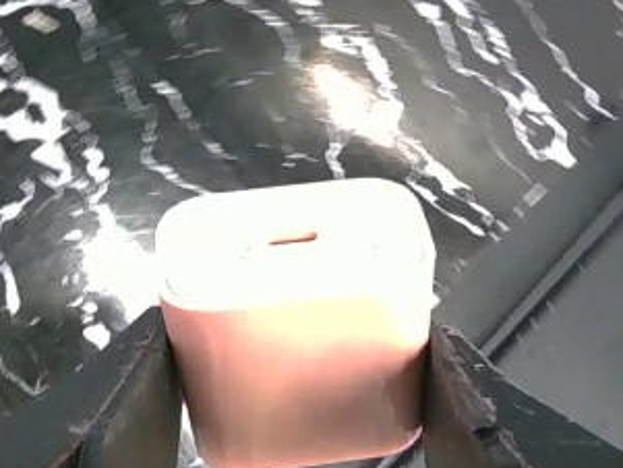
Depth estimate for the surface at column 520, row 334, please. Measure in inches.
I'd say 15.0 inches.
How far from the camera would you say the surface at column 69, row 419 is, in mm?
It's about 92 millimeters away.
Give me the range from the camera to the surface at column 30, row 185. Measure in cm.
The camera is 31.7 centimeters from the surface at column 30, row 185.
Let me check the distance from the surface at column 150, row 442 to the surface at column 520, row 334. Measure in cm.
Close to 30.0 centimeters.
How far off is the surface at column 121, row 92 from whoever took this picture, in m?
Its depth is about 0.333 meters.
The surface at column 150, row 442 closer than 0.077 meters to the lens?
no
